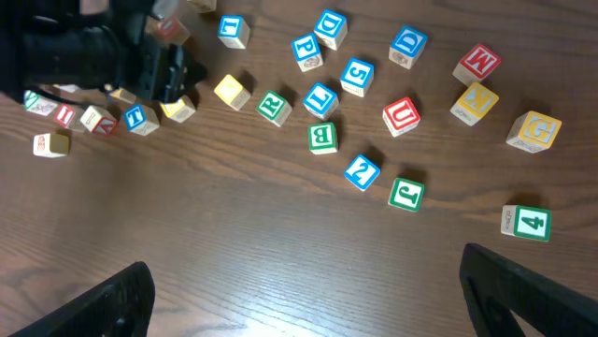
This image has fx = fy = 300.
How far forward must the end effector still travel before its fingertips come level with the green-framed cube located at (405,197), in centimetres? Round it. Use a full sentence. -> Projected onto the approach axis, the distance from the fingertips to the green-framed cube located at (405,197) comes to 21 centimetres.
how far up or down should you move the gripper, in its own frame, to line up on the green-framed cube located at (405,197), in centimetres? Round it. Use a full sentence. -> The up/down offset of the green-framed cube located at (405,197) from the tool axis, in the gripper's frame, is 9 centimetres down.
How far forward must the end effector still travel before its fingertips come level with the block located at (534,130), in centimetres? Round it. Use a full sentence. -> Projected onto the approach axis, the distance from the fingertips to the block located at (534,130) comes to 22 centimetres.
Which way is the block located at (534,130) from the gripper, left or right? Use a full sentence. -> To reach the block located at (534,130), the hand has to go right.
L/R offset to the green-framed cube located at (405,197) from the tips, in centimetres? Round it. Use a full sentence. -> The side-to-side move that centers the gripper on the green-framed cube located at (405,197) is 11 centimetres to the right.
